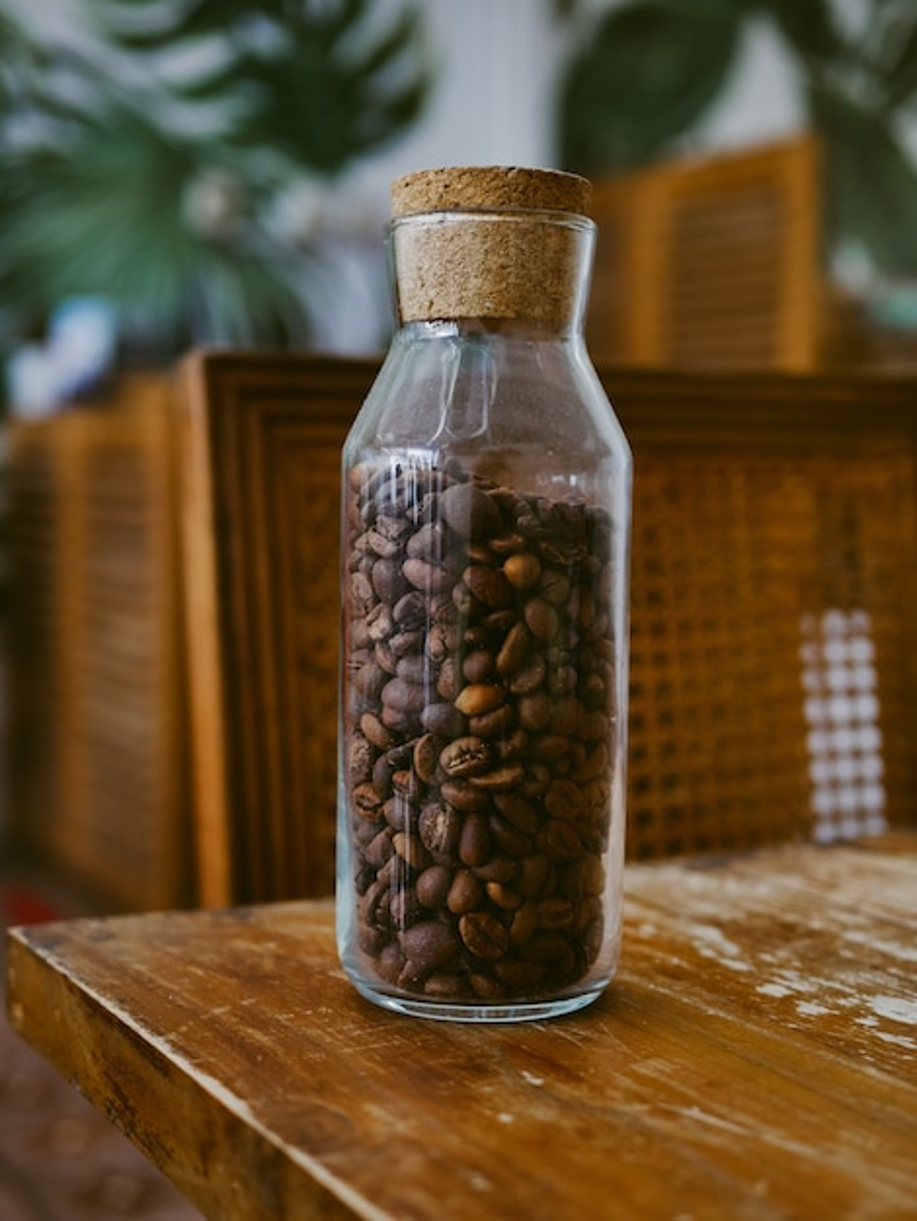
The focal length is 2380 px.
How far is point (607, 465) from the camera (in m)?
0.614
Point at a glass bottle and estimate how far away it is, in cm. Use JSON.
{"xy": [484, 619], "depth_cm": 59.2}
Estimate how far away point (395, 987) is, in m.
0.604
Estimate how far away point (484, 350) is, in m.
0.613
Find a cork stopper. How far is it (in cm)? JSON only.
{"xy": [490, 244], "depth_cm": 60.7}
